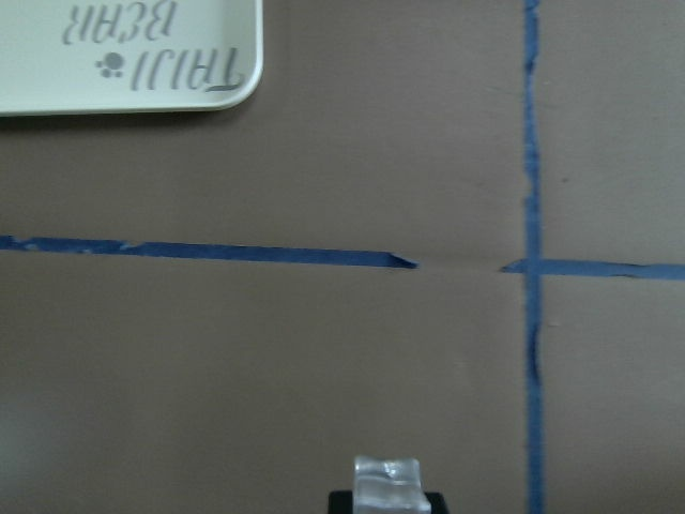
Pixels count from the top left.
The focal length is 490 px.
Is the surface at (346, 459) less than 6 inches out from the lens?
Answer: Nope.
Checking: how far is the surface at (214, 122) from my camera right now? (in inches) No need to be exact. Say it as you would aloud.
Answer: Thirteen inches.
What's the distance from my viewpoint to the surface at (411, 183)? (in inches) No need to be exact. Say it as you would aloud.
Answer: Thirteen inches.
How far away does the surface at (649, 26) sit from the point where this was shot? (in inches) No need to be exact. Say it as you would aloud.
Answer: Thirteen inches.
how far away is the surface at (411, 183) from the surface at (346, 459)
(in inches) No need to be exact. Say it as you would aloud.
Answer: Seven inches.
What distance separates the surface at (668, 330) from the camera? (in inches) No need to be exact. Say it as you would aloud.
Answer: Twelve inches.
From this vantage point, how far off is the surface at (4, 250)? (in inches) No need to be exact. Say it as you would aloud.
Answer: Thirteen inches.
